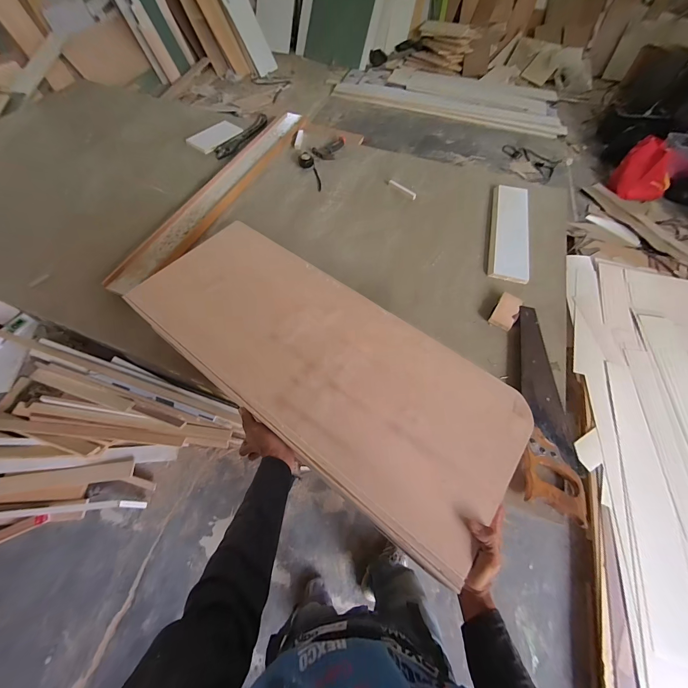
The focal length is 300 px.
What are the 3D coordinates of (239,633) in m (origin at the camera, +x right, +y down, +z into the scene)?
(-0.116, 0.321, 0.329)

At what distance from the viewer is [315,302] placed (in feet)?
2.185

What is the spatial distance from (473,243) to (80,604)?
76.56 inches

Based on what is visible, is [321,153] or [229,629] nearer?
[229,629]

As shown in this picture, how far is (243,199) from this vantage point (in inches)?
41.97

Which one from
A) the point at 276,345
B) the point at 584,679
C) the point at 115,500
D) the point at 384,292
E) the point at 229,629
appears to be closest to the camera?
the point at 229,629

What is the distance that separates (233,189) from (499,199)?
0.991m

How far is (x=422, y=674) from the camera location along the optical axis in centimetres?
38.9

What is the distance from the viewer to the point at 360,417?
54.8 centimetres

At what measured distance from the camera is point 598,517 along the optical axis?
122.4cm

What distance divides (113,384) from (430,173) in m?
1.707

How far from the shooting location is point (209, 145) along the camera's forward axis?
1.224 metres

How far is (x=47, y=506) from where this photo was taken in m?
1.238

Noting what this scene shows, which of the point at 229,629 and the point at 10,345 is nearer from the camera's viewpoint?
the point at 229,629

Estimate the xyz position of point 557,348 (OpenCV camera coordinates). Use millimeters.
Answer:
(571, 12, 794)

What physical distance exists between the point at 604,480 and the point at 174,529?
1.864 metres

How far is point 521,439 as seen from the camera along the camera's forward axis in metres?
0.532

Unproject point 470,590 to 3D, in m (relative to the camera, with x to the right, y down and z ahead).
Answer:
(0.185, 0.361, 0.433)

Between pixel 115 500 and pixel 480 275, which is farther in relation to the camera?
pixel 115 500

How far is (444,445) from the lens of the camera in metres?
0.530

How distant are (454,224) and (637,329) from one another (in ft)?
4.754

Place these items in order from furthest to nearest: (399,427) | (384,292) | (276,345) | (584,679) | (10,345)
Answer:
(10,345), (584,679), (384,292), (276,345), (399,427)

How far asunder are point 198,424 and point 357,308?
1.105m
